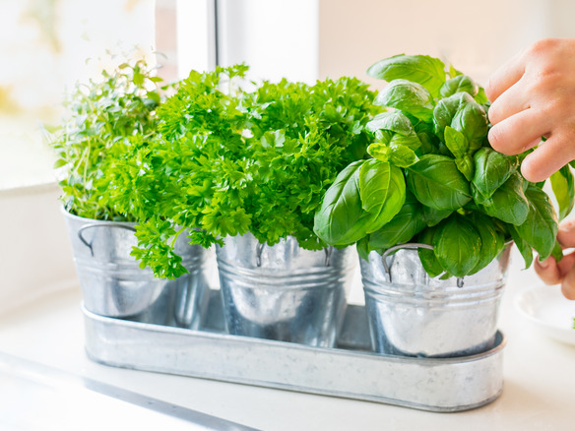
The galvanized metal planter tray is at a depth of 33.7 in.
The metal bucket pot near (429, 305) appears at a camera distance of 32.2 in.
The z-distance from the camera to the silver metal pot near (131, 280) is 35.1 in.
A string stretched from the metal bucket pot near (429, 305) to the galvanized metal planter tray near (301, 361) would measure 4.6 in.
Looking at the point at (150, 330) and the point at (14, 140), the one further back is the point at (14, 140).
